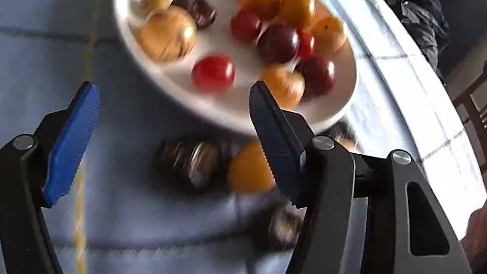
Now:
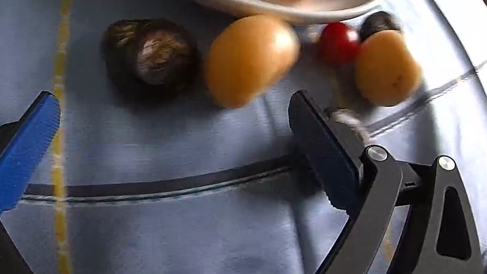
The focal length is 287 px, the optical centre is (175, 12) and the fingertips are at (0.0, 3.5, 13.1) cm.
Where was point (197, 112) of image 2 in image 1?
[186, 190]
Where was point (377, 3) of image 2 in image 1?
[338, 116]
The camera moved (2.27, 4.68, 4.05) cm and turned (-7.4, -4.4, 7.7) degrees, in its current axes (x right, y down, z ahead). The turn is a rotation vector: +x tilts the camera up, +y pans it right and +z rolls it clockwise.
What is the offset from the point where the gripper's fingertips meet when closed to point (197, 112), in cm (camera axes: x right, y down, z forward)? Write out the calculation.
Same point in image 1: (186, 190)
Lens distortion: too large to triangulate
Depth ≈ 13.5 cm
Right of the camera ≈ 1.1 cm
Down from the camera ≈ 4.9 cm
Offset = (right, down, depth) - fingertips = (1.1, 4.9, 13.5) - (0.0, 3.5, 13.1) = (1.1, 1.4, 0.4) cm
If I closed now, would that point be between the fingertips? maybe
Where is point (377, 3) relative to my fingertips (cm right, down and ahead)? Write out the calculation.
Same point in image 1: (338, 116)
Lens distortion: too large to triangulate
Depth ≈ 14.7 cm
Right of the camera ≈ 12.6 cm
Down from the camera ≈ -0.6 cm
Offset = (right, down, depth) - fingertips = (12.6, -0.6, 14.7) - (0.0, 3.5, 13.1) = (12.6, -4.1, 1.6) cm
If I closed now, would that point be between the fingertips? no
